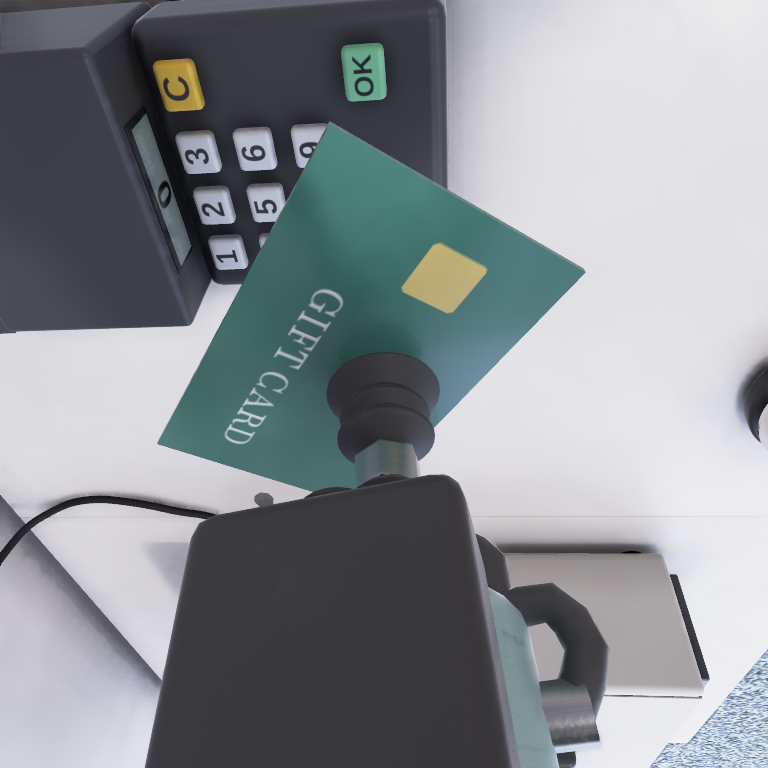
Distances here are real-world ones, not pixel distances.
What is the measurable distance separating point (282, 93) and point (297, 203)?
4.67 inches

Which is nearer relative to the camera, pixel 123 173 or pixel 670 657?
pixel 123 173

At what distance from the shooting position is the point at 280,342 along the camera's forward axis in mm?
123

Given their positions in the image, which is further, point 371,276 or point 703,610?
point 703,610

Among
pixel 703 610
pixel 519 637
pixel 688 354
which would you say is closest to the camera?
pixel 519 637

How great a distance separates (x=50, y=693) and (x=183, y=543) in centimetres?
18.8

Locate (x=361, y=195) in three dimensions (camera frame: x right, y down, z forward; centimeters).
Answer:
(-0.4, -3.1, 10.2)

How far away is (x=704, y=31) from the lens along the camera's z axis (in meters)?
0.212

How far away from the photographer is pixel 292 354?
0.126 metres

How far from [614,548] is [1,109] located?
0.432 m

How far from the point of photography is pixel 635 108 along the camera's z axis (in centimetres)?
23.1

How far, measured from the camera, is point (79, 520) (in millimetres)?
454

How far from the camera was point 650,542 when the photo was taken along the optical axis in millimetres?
435

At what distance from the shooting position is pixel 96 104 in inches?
7.11

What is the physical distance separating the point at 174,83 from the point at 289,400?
0.124 m

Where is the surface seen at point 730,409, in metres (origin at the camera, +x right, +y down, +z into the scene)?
(0.192, 0.014, 0.339)

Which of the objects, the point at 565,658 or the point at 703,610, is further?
the point at 703,610

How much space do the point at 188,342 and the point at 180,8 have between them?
0.546 ft

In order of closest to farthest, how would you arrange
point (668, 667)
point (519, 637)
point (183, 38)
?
point (519, 637) < point (183, 38) < point (668, 667)

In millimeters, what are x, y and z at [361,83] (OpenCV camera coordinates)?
(-7, -94, 192)

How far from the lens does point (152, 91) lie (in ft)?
0.663

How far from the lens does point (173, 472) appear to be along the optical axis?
0.406 m
